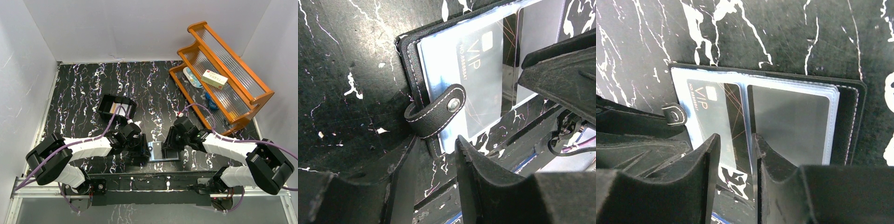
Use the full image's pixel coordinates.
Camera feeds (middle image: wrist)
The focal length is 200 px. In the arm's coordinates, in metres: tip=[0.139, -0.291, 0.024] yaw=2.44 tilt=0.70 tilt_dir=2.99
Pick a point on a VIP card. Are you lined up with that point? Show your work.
VIP card: pixel (469, 69)
Where the gripper would land if lowered vertically: (436, 138)
Error right in the image ≈ 0.026 m
Error up in the image ≈ 0.048 m
Image right, in the arm's axes = (cos(yaw), sin(yaw)) = (cos(2.44), sin(2.44)) = (-0.764, 0.645)
Image up, in the arm's axes = (-sin(yaw), cos(yaw)) = (-0.645, -0.764)
Move = error right · image right + error up · image up = 0.026 · (-0.764, 0.645) + 0.048 · (-0.645, -0.764) = (-0.051, -0.020) m
Target = tip + move = (0.139, -0.291) + (-0.051, -0.020) = (0.088, -0.311) m
Distance to move = √((-0.051)² + (-0.020)²) = 0.055 m
Lined up (within 0.02 m)? 0.055 ≥ 0.02, so no
